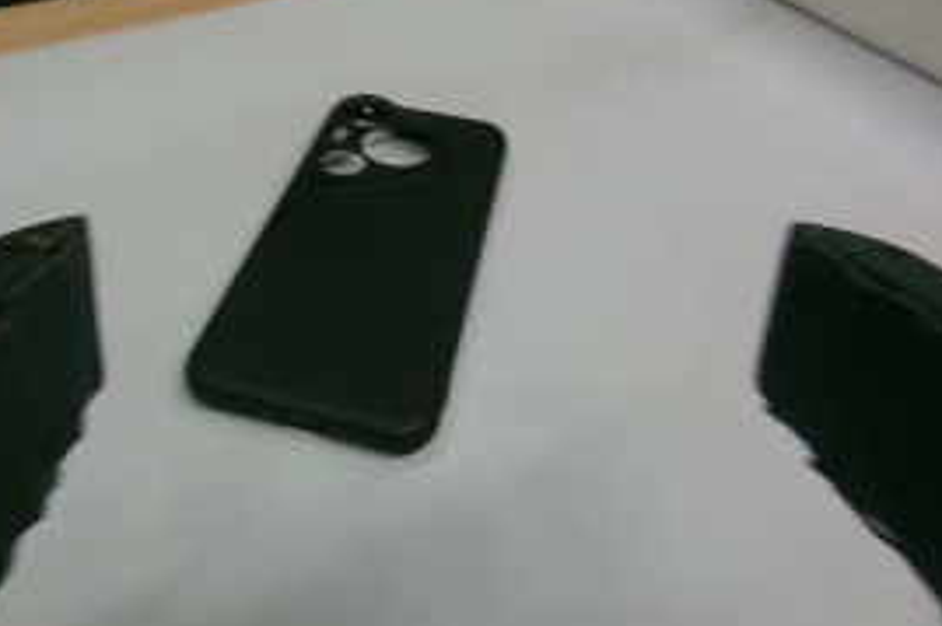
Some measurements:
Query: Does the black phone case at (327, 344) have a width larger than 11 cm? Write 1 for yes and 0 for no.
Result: 0
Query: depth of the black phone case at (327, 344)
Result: 23.2 cm
